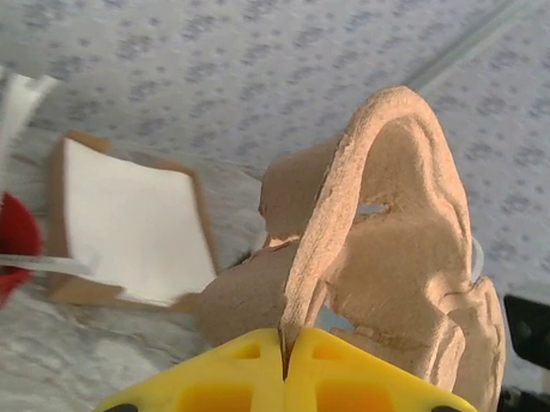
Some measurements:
closest between the brown pulp cup carrier located at (397, 240) and the napkin box located at (133, 234) - the brown pulp cup carrier
closest between the spot at (54, 197) and the spot at (375, 247) - the spot at (375, 247)
closest between the spot at (158, 391) and the spot at (143, 38) - the spot at (158, 391)
closest between the spot at (34, 409) and the spot at (409, 193) - the spot at (409, 193)
